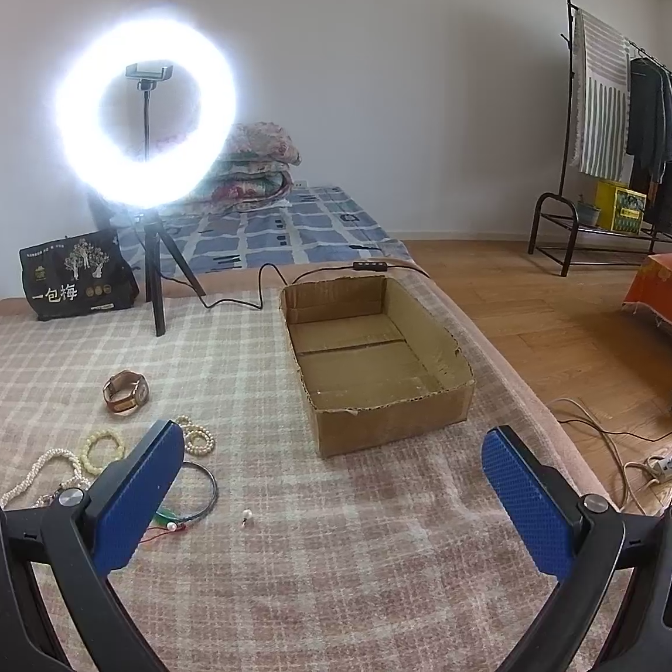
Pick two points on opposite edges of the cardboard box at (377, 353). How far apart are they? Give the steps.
True span ≈ 18.6 cm
Edge pixels: (300, 373), (451, 336)
Span in pixels = √((451 - 300)² + (373 - 336)²) = 155 px
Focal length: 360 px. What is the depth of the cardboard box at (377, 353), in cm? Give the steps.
Distance from the camera = focal length × true span / span in pixels = 360 × 18.6 / 155 = 43.2 cm
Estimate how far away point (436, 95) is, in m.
1.552
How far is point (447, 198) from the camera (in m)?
1.850
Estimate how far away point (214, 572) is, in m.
0.222
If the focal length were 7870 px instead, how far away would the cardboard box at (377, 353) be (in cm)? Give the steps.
Distance from the camera = focal length × true span / span in pixels = 7870 × 18.6 / 155 = 944.4 cm
